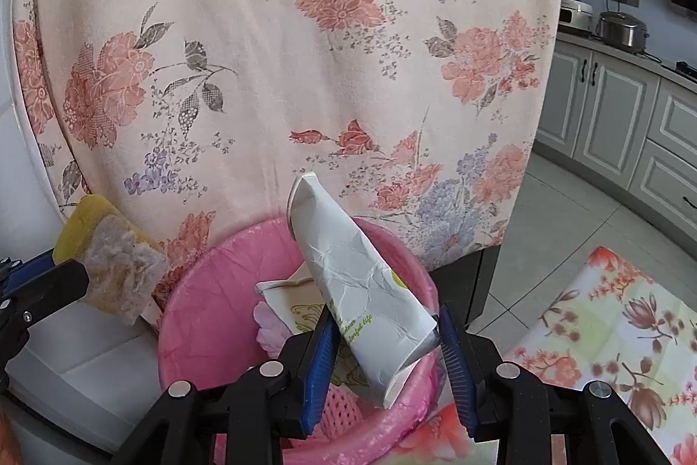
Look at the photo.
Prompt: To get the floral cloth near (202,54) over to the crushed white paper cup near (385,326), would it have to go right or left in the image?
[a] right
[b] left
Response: a

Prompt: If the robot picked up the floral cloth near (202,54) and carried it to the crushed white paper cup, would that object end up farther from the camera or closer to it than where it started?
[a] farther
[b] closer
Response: b

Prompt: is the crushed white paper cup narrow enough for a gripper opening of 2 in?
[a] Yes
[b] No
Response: a

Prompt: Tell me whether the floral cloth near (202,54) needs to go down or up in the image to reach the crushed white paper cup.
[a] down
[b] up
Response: a

